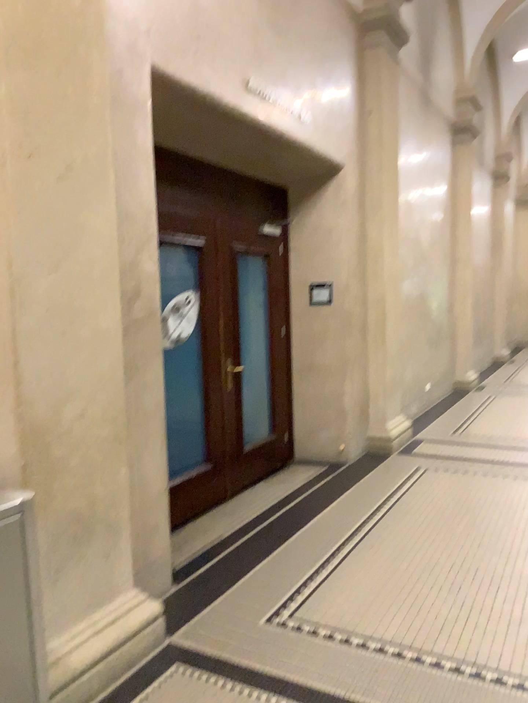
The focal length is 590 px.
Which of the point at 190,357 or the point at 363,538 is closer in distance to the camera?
the point at 363,538

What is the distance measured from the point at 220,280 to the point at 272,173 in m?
1.11

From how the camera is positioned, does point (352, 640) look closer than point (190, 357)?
Yes

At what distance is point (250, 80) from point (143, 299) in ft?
6.08

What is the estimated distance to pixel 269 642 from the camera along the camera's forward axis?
2613mm

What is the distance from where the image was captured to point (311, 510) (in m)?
4.28

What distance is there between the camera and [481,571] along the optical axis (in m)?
3.25

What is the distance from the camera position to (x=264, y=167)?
472 cm

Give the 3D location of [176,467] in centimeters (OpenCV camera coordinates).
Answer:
(-62, 82, 409)

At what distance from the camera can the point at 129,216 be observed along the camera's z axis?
9.30 ft

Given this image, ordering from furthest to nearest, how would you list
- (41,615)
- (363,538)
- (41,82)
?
(363,538)
(41,82)
(41,615)

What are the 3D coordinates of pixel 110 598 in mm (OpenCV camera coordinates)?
(-658, 1059, 2496)

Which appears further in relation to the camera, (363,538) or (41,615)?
(363,538)

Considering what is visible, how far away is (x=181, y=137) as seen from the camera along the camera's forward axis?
3.78 m

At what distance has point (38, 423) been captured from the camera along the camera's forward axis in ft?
7.09

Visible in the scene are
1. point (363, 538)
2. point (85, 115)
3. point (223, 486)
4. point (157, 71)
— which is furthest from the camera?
point (223, 486)

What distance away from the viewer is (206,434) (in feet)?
14.5

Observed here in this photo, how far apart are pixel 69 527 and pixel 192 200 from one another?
2621 mm

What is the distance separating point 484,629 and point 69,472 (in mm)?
1963

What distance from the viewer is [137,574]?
2.83 metres

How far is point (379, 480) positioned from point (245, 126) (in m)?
2.98

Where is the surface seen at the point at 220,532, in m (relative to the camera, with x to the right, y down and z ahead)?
(-0.30, 1.21, 3.89)

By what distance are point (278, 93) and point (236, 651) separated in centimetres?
358
